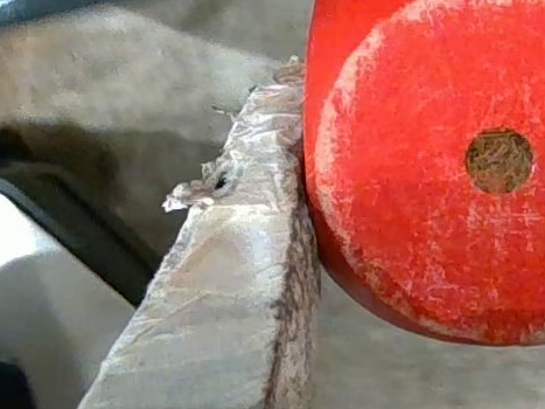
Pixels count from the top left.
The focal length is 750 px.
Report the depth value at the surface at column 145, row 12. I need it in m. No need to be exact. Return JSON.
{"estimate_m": 0.65}

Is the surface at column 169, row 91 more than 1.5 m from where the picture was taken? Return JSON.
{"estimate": false}

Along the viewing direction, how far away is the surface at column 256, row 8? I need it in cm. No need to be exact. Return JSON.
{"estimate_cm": 63}

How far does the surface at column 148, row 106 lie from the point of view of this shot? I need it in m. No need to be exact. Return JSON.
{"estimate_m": 0.66}

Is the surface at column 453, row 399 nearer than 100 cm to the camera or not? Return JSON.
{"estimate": true}

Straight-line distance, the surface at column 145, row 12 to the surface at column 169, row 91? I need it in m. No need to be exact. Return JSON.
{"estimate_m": 0.07}

